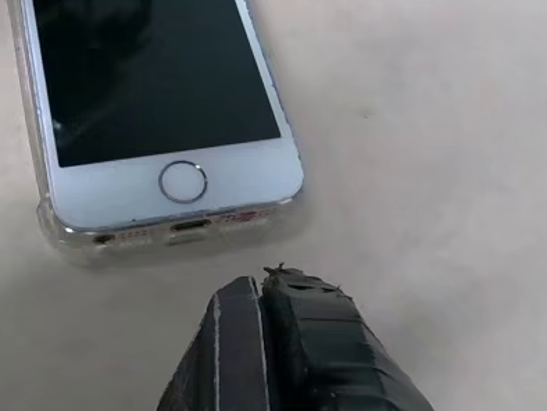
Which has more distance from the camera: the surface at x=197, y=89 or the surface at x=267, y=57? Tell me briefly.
The surface at x=267, y=57 sits farther back.

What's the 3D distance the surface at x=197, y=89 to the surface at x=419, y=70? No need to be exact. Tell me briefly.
Close to 0.07m.

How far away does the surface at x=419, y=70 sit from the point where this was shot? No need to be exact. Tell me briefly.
0.17m.

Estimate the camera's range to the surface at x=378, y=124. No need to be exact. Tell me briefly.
Close to 0.15m.

